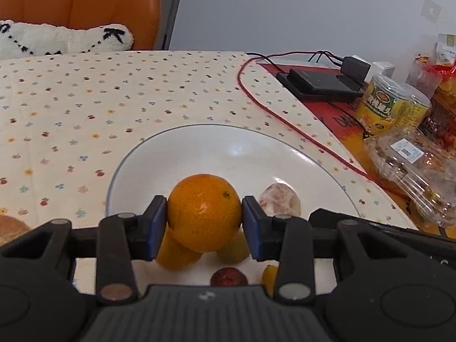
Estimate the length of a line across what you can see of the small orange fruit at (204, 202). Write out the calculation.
Real size ≈ 3.8 cm
Endpoints: (204, 174), (204, 251)
Apparent size = 251 − 174 = 77 px
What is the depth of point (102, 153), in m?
0.276
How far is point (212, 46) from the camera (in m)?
1.479
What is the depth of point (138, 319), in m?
0.050
